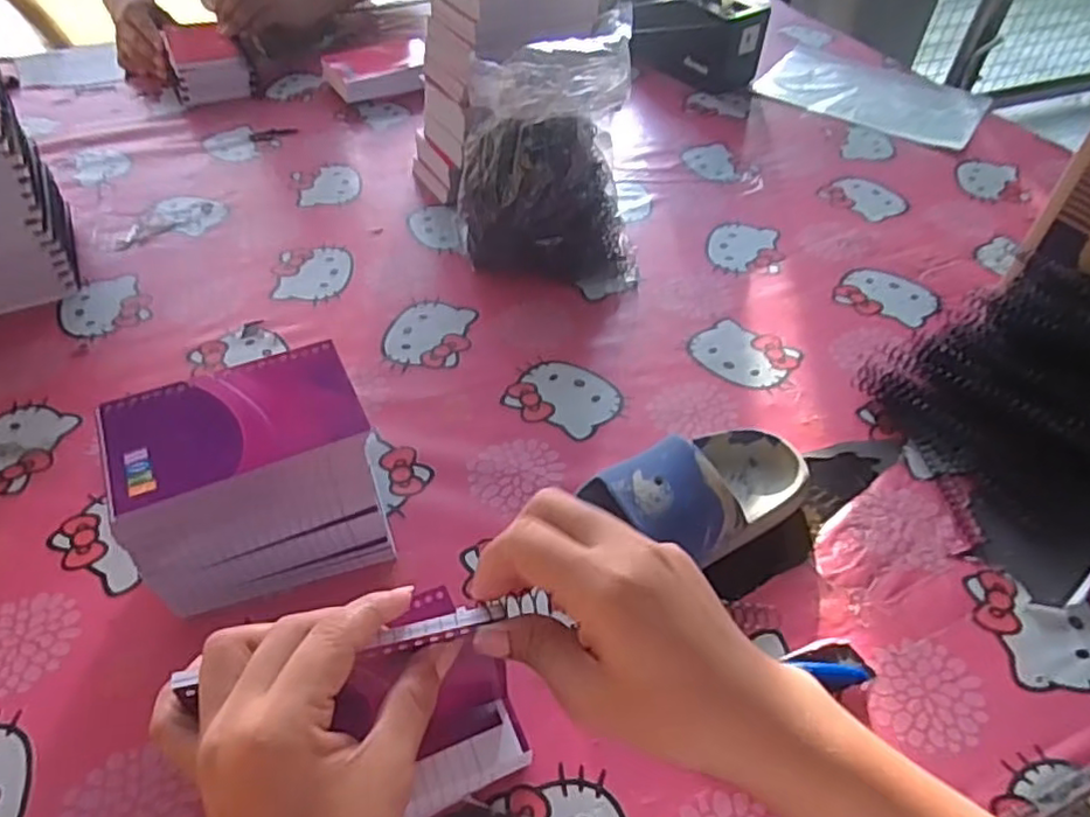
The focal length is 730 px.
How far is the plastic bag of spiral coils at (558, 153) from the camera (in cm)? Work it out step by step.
Opposite edges: (611, 10), (618, 292)
Real size ≈ 24.0 cm
Size in pixels = sqrt((618 - 611)^2 + (292 - 10)^2) = 282 px
Depth = focal length * real size / size in pixels = 730 * 24.0 / 282 = 62.1 cm
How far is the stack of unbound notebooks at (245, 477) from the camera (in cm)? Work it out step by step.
Opposite edges: (109, 508), (369, 432)
Real size ≈ 15.9 cm
Size in pixels = sqrt((369 - 109)^2 + (508 - 432)^2) = 271 px
Depth = focal length * real size / size in pixels = 730 * 15.9 / 271 = 42.8 cm
